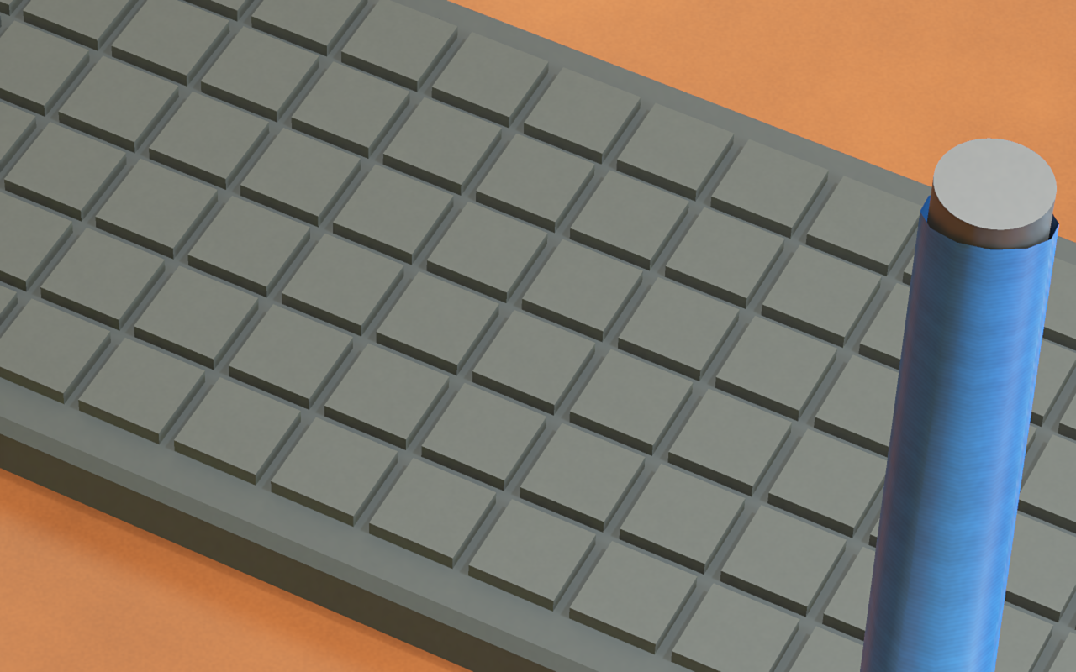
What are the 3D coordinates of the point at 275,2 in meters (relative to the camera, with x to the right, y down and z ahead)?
(-0.049, -0.062, 0.843)

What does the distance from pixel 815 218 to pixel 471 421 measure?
8.0 centimetres

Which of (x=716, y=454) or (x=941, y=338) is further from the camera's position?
(x=716, y=454)

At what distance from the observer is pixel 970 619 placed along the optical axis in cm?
46.2

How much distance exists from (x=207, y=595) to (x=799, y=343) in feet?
0.371

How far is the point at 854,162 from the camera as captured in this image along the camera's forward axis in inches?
32.49

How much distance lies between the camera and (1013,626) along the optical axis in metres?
0.754

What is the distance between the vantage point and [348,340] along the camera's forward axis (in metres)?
0.790

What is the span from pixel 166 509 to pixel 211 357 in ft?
0.099

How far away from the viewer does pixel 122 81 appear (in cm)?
82.9

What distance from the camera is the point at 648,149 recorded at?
0.822 m

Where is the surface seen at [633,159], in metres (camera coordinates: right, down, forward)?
(0.017, -0.032, 0.820)

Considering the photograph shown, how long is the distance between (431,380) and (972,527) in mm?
333

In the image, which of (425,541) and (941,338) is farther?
(425,541)

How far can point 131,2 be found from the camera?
0.844 meters

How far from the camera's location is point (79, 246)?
803 millimetres

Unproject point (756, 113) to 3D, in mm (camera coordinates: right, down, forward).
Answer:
(41, -42, 852)

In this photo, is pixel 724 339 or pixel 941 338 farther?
pixel 724 339

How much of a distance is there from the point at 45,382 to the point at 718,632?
12.6 cm

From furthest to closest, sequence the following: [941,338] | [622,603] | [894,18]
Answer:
[894,18] → [622,603] → [941,338]

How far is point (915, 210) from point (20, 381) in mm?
164

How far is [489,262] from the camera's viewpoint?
803mm

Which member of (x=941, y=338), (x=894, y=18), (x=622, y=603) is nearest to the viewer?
(x=941, y=338)
